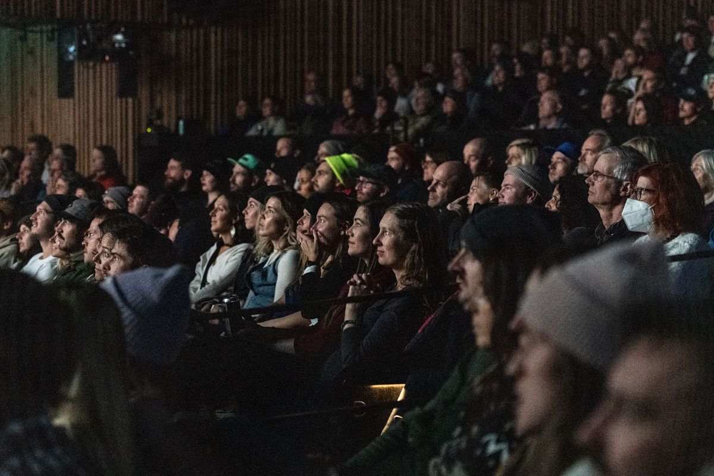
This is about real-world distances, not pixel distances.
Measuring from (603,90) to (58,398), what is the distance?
8204mm

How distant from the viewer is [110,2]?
10.5 m

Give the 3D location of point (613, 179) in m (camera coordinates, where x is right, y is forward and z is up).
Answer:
(1.01, 4.47, 0.23)

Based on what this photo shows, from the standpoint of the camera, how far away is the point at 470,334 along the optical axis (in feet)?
7.82

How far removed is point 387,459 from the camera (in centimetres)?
250

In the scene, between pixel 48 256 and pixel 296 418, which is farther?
pixel 48 256

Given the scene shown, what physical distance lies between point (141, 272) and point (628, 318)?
110 cm

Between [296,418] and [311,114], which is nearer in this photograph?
[296,418]

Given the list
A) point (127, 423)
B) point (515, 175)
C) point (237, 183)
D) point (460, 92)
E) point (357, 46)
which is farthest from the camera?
point (357, 46)

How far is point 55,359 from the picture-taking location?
6.51 ft

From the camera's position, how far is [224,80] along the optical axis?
11.7 meters

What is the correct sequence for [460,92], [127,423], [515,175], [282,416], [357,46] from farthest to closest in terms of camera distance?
[357,46] → [460,92] → [515,175] → [282,416] → [127,423]

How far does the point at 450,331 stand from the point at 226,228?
320 centimetres

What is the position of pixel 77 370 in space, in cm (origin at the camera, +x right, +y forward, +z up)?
(-49, 198, -23)

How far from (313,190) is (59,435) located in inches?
204

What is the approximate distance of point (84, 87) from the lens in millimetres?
11180

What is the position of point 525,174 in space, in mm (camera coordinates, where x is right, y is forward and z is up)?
(746, 4996, 280)

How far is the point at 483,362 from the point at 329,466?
0.89 m

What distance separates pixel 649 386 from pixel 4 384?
114 centimetres

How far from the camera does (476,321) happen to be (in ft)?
7.09

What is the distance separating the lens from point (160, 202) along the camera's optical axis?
22.0 feet

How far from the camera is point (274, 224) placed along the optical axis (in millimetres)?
5312

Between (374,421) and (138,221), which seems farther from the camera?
(138,221)
